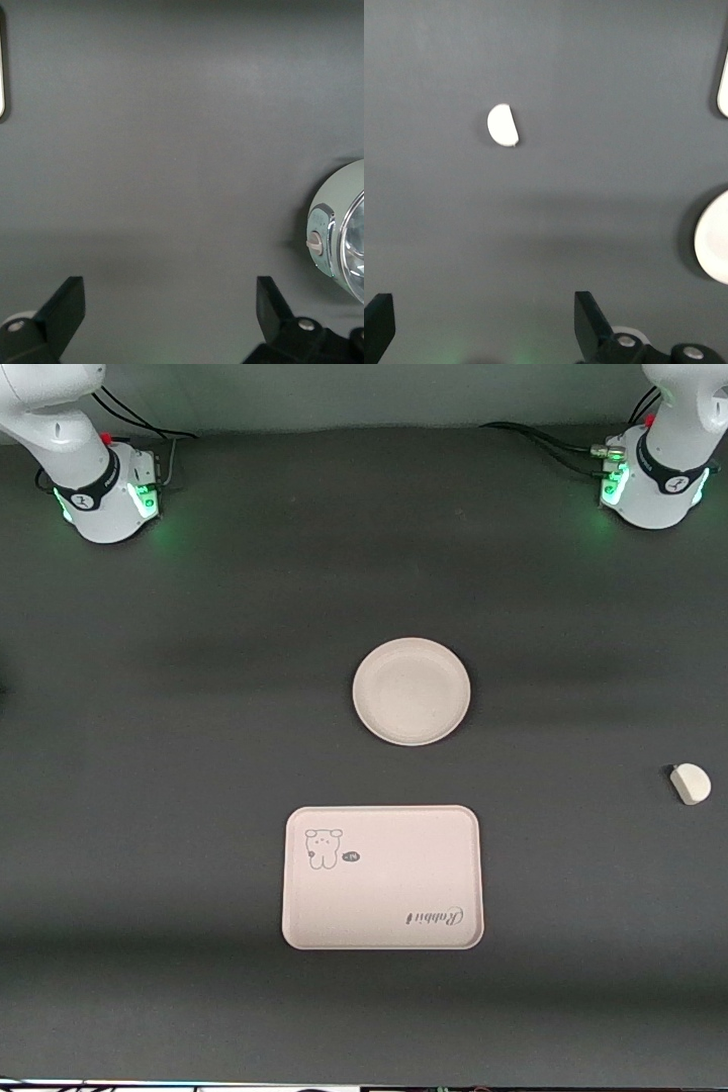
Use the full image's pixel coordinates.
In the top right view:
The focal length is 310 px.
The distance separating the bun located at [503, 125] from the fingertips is 0.374 meters.
